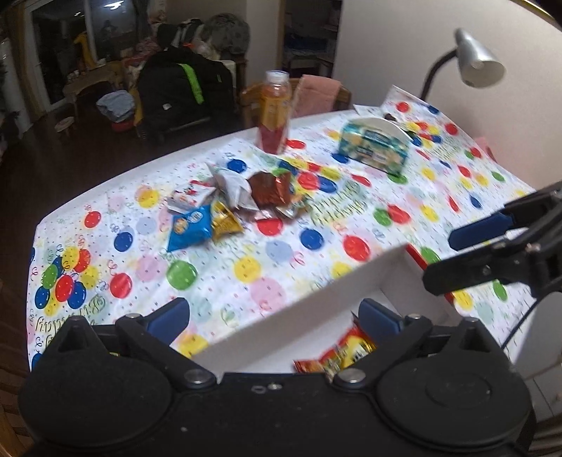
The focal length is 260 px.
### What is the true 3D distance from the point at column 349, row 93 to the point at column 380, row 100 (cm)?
23.8 centimeters

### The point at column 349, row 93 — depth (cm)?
90.7 centimeters

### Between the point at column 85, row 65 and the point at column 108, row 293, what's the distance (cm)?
457.1 centimeters

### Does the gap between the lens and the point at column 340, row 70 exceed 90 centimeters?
Yes

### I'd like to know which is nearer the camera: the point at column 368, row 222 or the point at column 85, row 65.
The point at column 368, row 222

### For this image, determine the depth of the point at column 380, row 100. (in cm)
103.1 centimeters

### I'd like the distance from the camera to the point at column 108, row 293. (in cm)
34.2 centimeters

